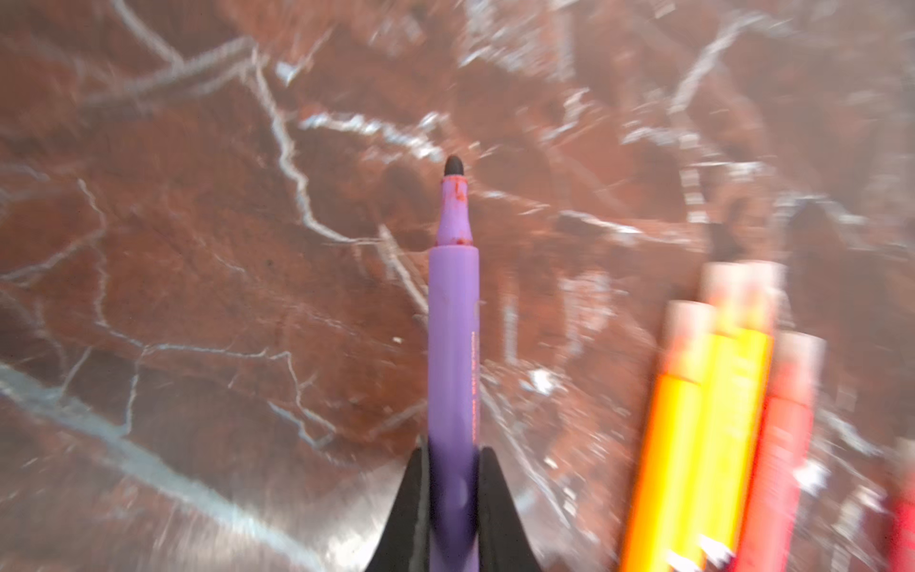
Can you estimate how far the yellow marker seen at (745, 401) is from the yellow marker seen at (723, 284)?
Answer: 0.05 m
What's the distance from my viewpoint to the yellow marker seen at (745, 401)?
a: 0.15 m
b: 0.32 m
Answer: a
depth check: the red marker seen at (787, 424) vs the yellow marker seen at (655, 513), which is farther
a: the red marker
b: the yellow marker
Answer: a
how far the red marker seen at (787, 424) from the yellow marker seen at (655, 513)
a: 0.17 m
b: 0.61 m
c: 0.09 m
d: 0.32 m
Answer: c
